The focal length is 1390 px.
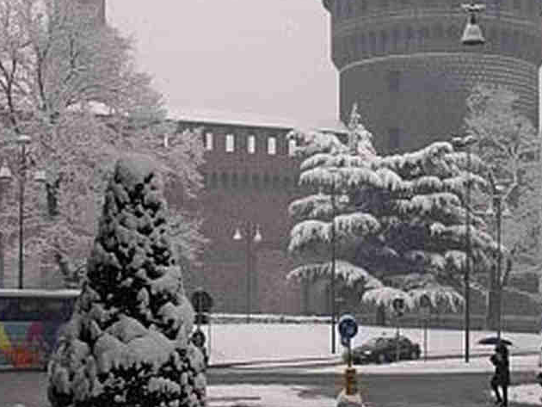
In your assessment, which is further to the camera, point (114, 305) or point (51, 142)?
point (51, 142)

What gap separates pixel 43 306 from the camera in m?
49.8

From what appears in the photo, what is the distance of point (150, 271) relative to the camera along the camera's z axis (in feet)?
26.5

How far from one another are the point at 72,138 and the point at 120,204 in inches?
1846

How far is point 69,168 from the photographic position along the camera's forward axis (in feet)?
178

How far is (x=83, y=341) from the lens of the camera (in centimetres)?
796

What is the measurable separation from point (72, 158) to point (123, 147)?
3.63m

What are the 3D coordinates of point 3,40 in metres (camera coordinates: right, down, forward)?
(-10.61, -6.43, 55.51)

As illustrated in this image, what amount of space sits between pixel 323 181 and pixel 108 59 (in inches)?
629

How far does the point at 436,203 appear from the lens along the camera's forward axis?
69.1 metres

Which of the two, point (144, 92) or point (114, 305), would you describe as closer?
point (114, 305)

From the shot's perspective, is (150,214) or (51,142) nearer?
(150,214)

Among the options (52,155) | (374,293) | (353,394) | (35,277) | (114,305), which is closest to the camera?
(114,305)

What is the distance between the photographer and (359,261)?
229ft

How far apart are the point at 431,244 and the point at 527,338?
10.5m

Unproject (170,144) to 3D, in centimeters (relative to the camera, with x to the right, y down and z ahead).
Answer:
(-442, -257, 6153)

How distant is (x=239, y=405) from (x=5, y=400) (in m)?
5.76

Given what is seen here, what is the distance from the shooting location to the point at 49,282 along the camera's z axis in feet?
256

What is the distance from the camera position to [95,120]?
56464 mm

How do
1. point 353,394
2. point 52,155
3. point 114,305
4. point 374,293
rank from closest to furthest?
1. point 114,305
2. point 353,394
3. point 52,155
4. point 374,293

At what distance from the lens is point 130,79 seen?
194 feet

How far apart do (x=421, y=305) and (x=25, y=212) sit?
21.4 meters

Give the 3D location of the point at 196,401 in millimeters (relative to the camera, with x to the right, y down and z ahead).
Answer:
(-428, 1137, 7934)
